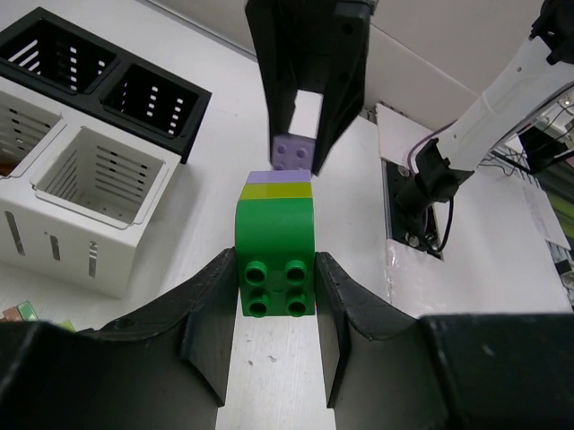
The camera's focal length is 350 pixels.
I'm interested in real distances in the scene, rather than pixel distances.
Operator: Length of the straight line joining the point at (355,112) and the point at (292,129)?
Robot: Close to 36.5 cm.
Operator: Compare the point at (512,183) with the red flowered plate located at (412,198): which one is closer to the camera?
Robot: I can't see the red flowered plate here.
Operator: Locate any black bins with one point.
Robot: (108,75)
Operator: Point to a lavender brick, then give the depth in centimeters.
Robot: (293,155), 27.7 cm
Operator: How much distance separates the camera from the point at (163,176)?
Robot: About 31.6 cm from the camera.
